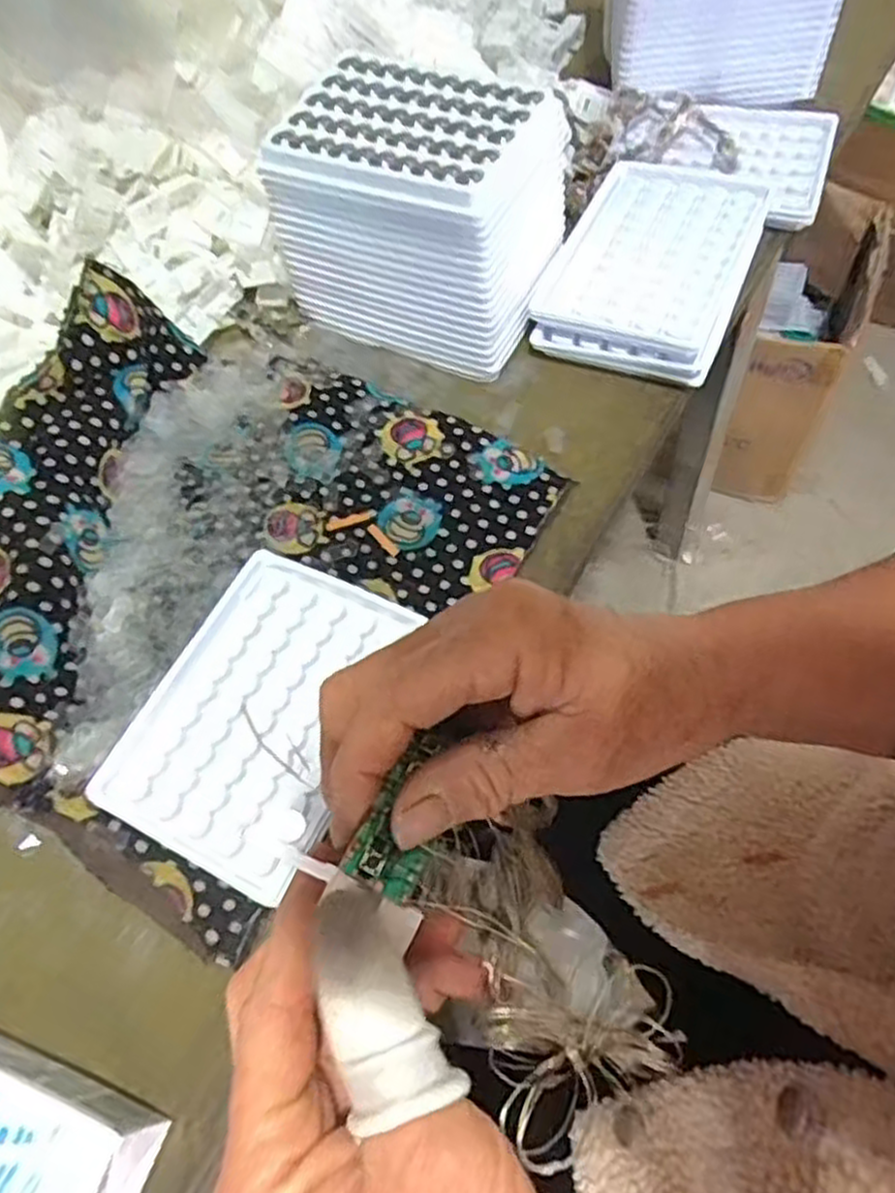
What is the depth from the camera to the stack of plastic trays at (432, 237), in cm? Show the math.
Edges: (414, 67), (414, 360)
Physical size across the line of sight ≈ 15.6 cm
Size in the image = 360 − 67 = 293 px
Focal length ≈ 770 px
Distance from the camera = focal length × physical size ÷ size in the image = 770 × 15.6 ÷ 293 = 41.0 cm
